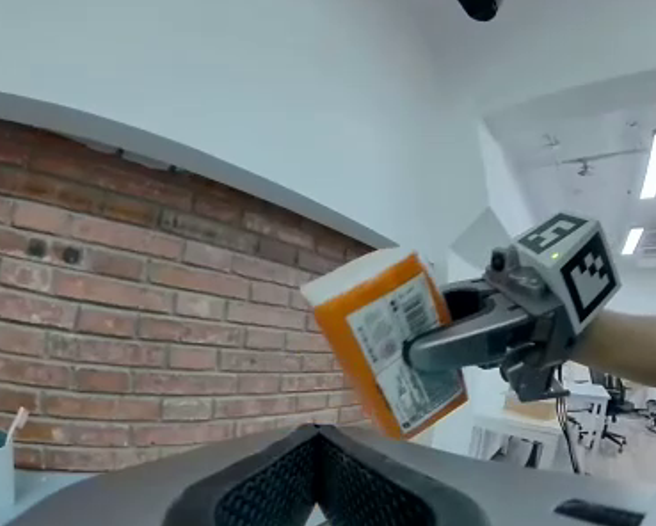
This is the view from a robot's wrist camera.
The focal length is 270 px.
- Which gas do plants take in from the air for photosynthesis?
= Carbon dioxide
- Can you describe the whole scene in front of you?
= A gripper device with black-and-white square markers, with a person's arm behind it, is holding an orange and white package above a grey surface. Behind it are a brick wall and white walls, and on the right a bright office area with desks and chairs can be seen. The black jaws of your own gripper show at the bottom.
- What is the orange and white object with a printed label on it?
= It looks like a small box or package with a barcode label.
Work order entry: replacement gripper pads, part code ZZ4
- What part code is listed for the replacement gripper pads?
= ZZ4
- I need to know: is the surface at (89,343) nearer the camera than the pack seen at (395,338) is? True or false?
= false
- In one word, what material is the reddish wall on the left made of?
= Brick
